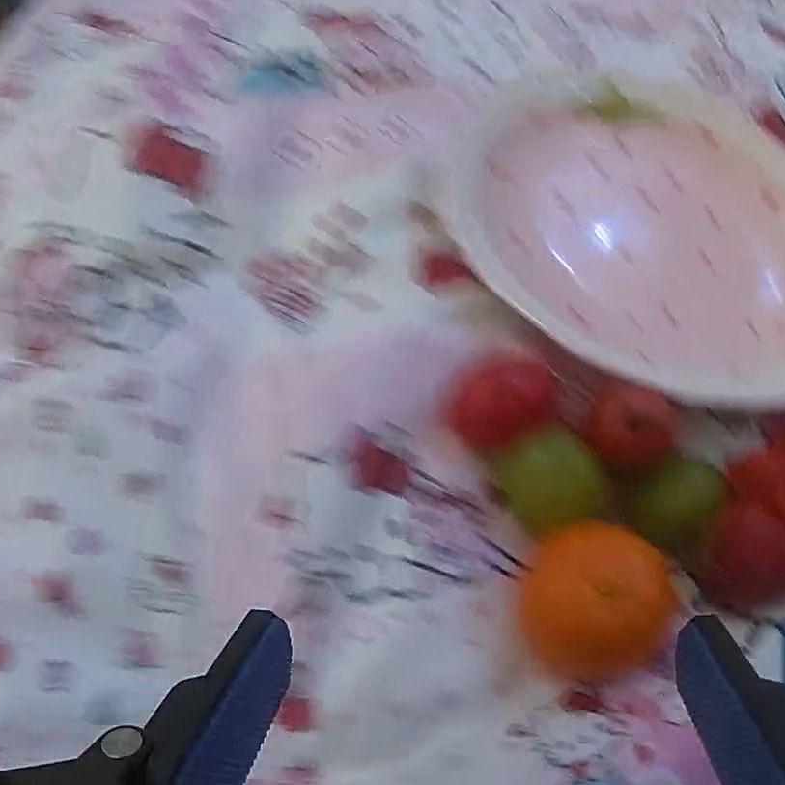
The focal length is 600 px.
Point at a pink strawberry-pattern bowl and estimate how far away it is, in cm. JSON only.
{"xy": [663, 238], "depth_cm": 24.7}
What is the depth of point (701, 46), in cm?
29.7
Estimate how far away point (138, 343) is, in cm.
17.3
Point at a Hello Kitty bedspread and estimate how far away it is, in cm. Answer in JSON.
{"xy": [127, 391], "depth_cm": 16.2}
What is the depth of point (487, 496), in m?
0.182
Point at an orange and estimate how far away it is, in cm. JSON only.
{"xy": [594, 601], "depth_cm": 14.2}
